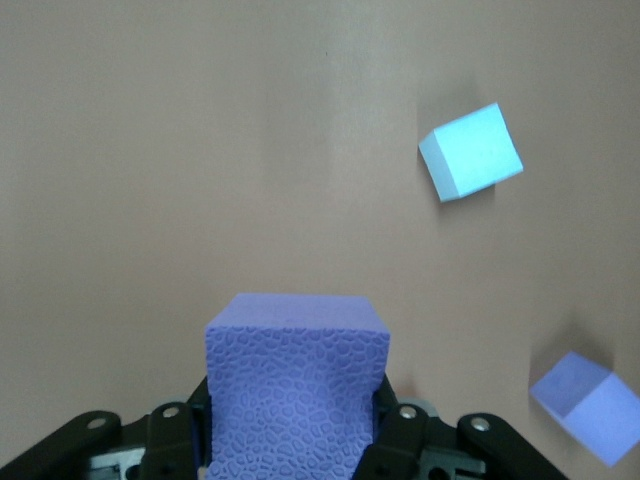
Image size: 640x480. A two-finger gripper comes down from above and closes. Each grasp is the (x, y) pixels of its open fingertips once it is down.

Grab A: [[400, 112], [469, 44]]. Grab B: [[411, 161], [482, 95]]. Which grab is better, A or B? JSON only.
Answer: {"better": "B", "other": "misses"}

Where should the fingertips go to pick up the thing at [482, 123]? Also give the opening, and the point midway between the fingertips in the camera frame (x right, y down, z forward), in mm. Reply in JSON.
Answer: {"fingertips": [[448, 113], [479, 199]], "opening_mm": 84, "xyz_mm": [130, -80, 357]}

